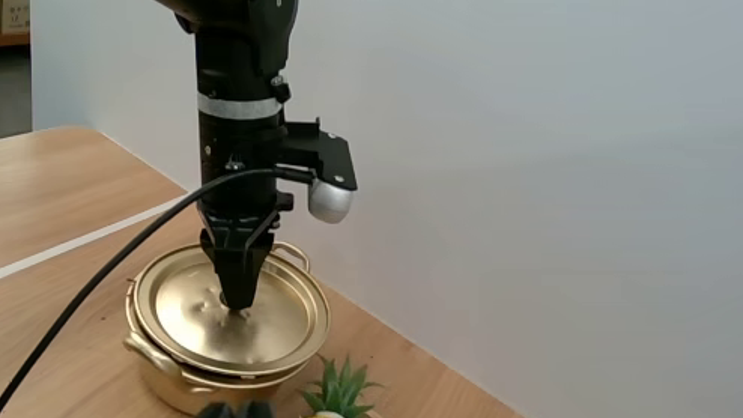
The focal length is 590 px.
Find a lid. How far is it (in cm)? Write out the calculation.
Location: (265, 337)
Edge pixels: (136, 310), (328, 310)
Apparent size = 328 - 136 = 192 px
True size ≈ 16.9 cm
Depth = focal length · true size / apparent size = 590 · 16.9 / 192 = 51.9 cm
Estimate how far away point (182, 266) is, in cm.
52.2
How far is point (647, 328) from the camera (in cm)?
51.3
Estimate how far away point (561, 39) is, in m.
0.468
